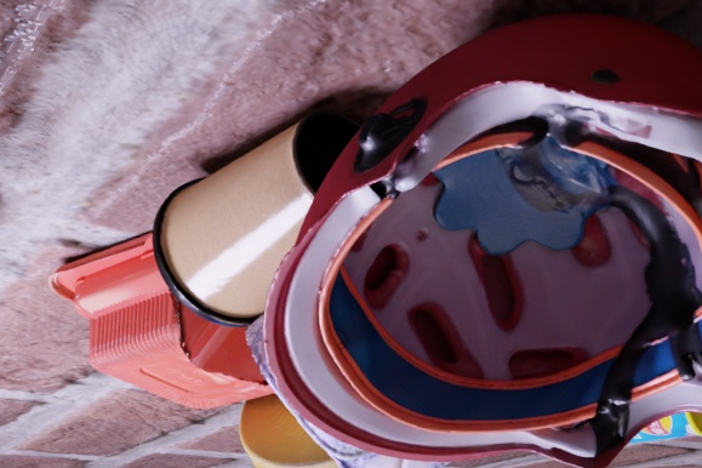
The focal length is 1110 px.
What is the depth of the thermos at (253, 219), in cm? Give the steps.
Edges: (317, 112), (211, 321)
True size across the view ≈ 13.0 cm
Size in pixels = √((317 - 211)² + (321 - 112)²) = 234 px
Depth = focal length · true size / size in pixels = 1110 · 13.0 / 234 = 61.7 cm
